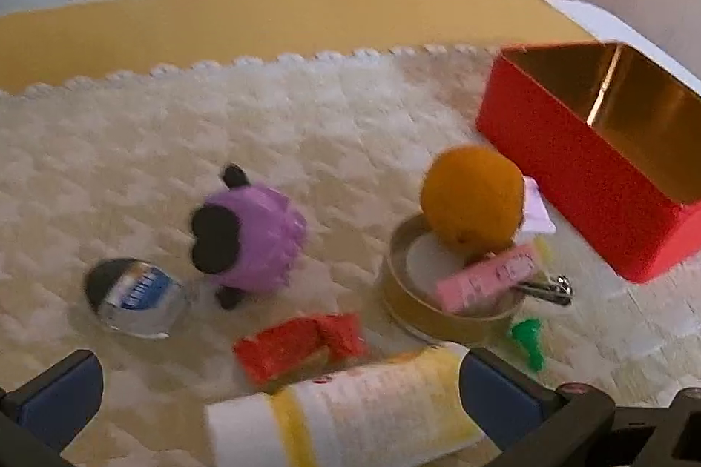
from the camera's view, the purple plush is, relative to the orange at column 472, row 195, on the left.
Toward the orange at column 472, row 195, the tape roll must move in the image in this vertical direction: up.
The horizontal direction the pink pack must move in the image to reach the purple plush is left.
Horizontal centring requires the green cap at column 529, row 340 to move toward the left.
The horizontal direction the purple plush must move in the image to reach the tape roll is right.
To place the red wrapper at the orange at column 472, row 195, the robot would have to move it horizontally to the right in the image.
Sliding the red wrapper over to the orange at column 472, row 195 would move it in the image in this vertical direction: up.
